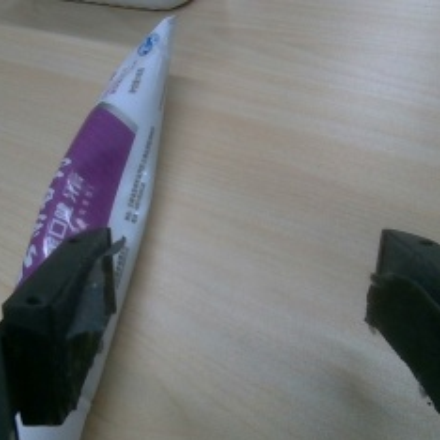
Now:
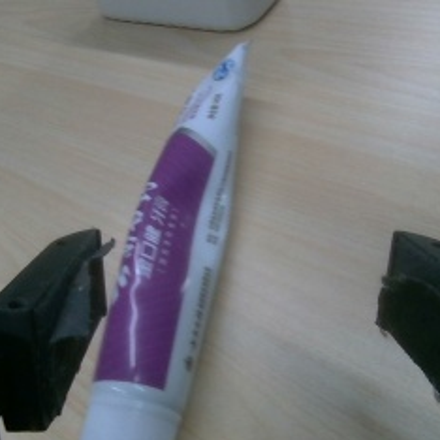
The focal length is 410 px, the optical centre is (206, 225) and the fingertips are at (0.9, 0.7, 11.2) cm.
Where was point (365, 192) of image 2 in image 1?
[291, 168]
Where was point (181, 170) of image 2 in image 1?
[99, 146]
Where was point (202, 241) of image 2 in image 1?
[119, 219]
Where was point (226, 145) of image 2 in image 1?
[148, 121]
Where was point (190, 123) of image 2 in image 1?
[111, 98]
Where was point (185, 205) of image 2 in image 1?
[102, 183]
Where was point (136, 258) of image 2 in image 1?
[44, 237]
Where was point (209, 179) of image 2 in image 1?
[129, 156]
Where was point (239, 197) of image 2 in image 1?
[161, 175]
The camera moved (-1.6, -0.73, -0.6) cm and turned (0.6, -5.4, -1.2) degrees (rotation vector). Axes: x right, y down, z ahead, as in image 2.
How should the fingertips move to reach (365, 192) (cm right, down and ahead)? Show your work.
In image 1: (291, 168)
Lens distortion: small
With the camera's turn undone = (291, 168) rotated by (-0.6, 5.4, 1.2) degrees = (333, 173)
Parallax in x = 333 − 365 = -32 px
Pixels from centre = 333 − 206 = 127 px
Depth = (focal length × move right − pixels from centre × move ahead) / parallax = (410 × (-1.6) − 127 × (-0.6)) / (-32) = (-656 − (-76.2)) / (-32) = -579.8 / (-32) = 18.1 cm
Right of the camera = (x − centre x) × depth / focal length = (365 − 206) × 18.1 / 410 = 7.0 cm
Down from the camera = (y − centre y) × depth / focal length = (192 − 225) × 18.1 / 410 = -1.5 cm
Offset = (right, down, depth) − fingertips = (7.0, -1.5, 18.1) − (0.9, 0.7, 11.2) = (6.1, -2.2, 6.9) cm
If I closed now, would that point be between the fingertips? no
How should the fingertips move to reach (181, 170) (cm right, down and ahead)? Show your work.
In image 1: (99, 146)
Lens distortion: small
With the camera's turn undone = (99, 146) rotated by (-0.6, 5.4, 1.2) degrees = (141, 150)
Parallax in x = 141 − 181 = -40 px
Pixels from centre = 141 − 206 = -65 px
Depth = (focal length × move right − pixels from centre × move ahead) / parallax = (410 × (-1.6) − (-65) × (-0.6)) / (-40) = (-656 − 39) / (-40) = -695 / (-40) = 17.4 cm
Right of the camera = (x − centre x) × depth / focal length = (181 − 206) × 17.4 / 410 = -1.1 cm
Down from the camera = (y − centre y) × depth / focal length = (170 − 225) × 17.4 / 410 = -2.3 cm
Offset = (right, down, depth) − fingertips = (-1.1, -2.3, 17.4) − (0.9, 0.7, 11.2) = (-2.0, -3.0, 6.2) cm
If I closed now, would that point be between the fingertips? no
